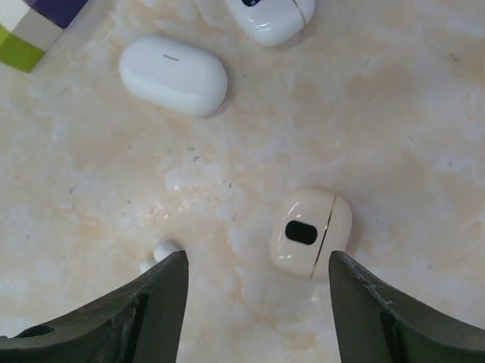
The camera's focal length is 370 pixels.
**Question:** In the direction the gripper is pointing, how far off is the small beige case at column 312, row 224?
a. 1.3 centimeters b. 2.6 centimeters c. 10.8 centimeters d. 5.3 centimeters
**Answer:** d

**Question:** What's the left-right separation from the fingertips to the small beige case?
a. 3.0 centimeters left b. 3.0 centimeters right
**Answer:** b

